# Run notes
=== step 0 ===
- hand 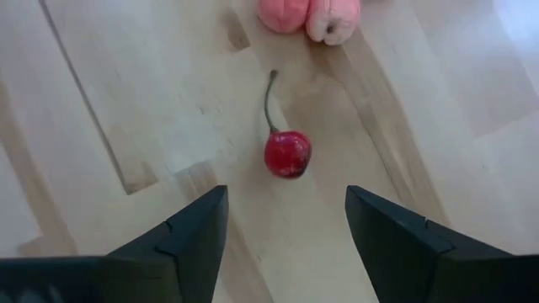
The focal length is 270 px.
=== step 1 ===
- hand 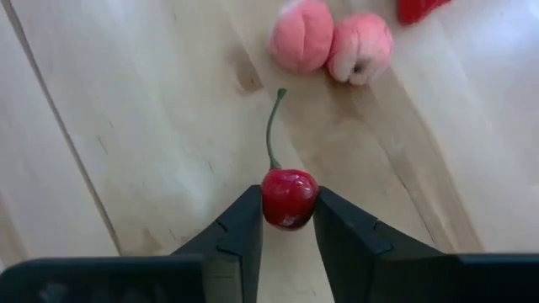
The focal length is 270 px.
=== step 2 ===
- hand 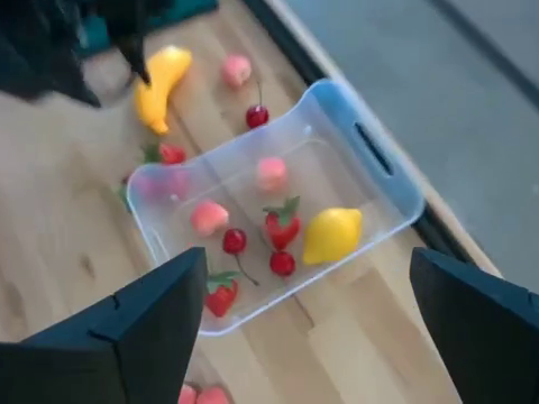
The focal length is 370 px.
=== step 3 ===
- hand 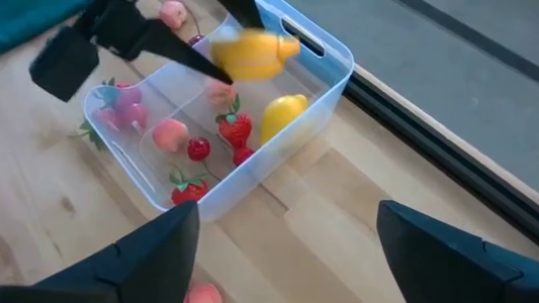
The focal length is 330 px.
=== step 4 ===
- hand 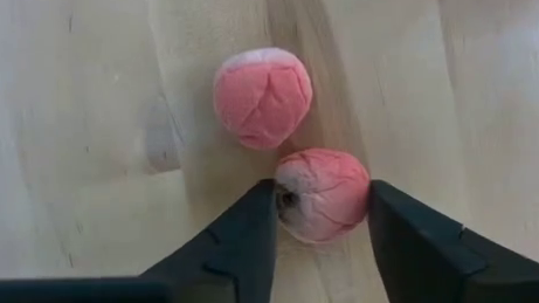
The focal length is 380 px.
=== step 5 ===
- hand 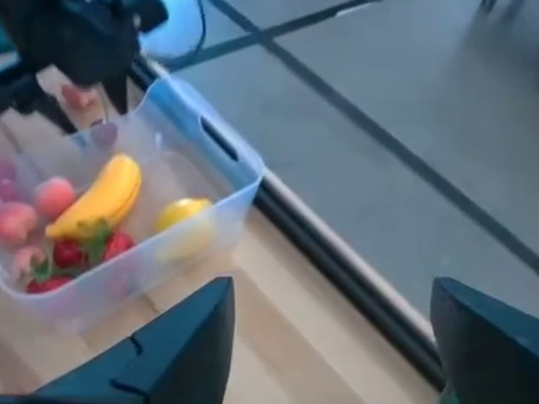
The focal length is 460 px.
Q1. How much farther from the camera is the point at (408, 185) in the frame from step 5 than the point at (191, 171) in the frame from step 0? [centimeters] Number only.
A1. 144.7

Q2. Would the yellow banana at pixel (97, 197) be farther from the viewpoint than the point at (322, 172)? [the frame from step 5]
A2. No.

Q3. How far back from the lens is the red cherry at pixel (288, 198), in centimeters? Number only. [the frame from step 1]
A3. 9.4

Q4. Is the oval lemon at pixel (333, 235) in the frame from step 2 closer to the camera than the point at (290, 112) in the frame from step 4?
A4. No.

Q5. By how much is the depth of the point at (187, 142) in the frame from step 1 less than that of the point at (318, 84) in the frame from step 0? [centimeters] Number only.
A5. 2.3

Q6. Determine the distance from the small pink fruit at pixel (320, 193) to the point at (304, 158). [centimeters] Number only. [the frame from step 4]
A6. 1.1

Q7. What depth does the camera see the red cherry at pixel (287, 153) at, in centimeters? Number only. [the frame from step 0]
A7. 11.9

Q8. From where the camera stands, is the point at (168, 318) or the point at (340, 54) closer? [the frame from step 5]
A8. point at (168, 318)

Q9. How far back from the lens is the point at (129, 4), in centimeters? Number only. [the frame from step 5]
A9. 38.0

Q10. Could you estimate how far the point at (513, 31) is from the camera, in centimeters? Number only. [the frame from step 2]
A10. 140.7

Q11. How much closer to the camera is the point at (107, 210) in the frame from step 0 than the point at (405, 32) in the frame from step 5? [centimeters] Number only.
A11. 209.9

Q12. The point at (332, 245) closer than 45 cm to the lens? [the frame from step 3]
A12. Yes.

